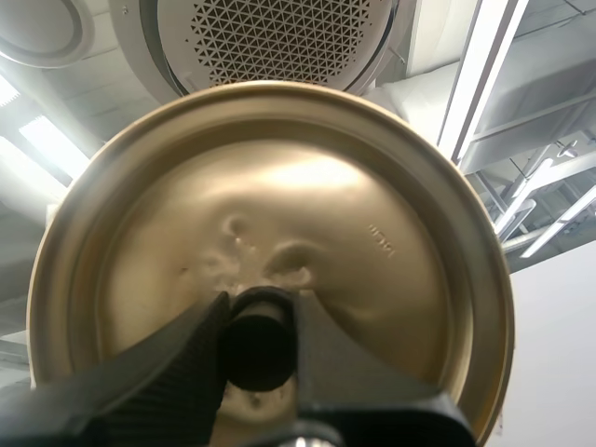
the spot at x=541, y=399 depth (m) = 0.50
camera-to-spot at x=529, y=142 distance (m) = 2.69
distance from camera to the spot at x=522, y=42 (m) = 2.16
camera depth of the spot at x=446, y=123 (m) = 2.09
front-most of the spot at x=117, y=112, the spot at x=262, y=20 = spot at x=262, y=20
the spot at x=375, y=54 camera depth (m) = 0.44
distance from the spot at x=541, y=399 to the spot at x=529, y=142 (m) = 2.70
